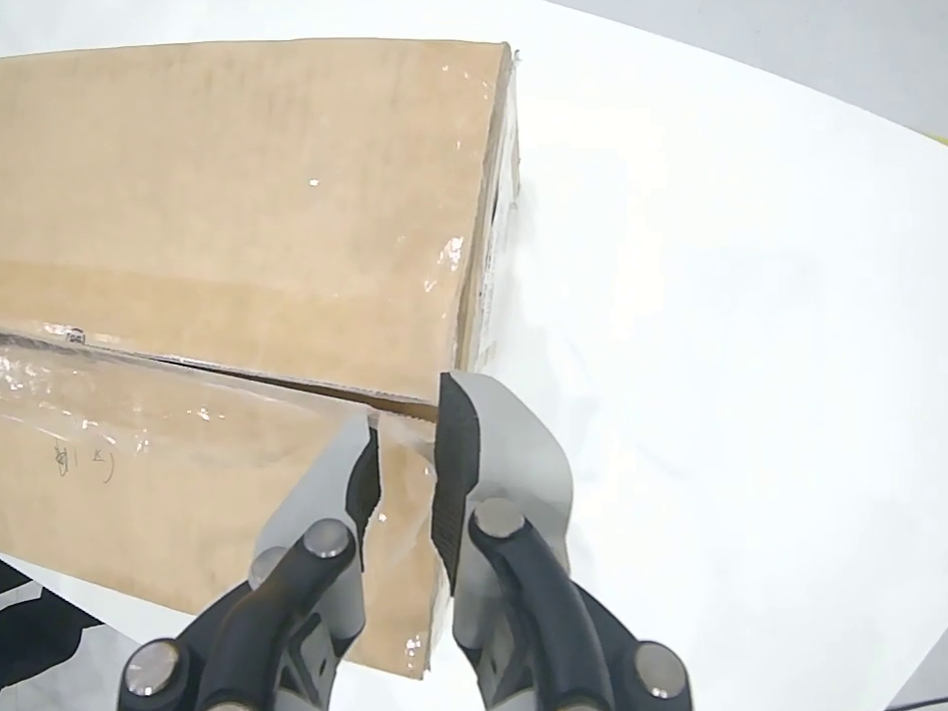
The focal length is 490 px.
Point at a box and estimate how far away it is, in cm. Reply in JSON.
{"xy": [243, 243], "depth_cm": 17.3}
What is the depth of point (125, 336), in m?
0.184
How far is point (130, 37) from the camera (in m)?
0.360
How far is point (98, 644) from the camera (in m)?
1.144
